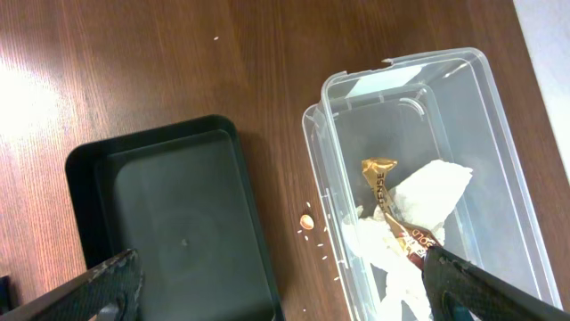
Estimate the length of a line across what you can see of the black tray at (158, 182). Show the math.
Real size ~ 19.1 cm
Edges: (85, 254), (257, 215)
Apparent size = sqrt((257 - 85)**2 + (254 - 215)**2) = 176 px
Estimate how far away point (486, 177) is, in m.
0.342
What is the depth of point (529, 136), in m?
0.427
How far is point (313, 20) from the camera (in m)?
0.402
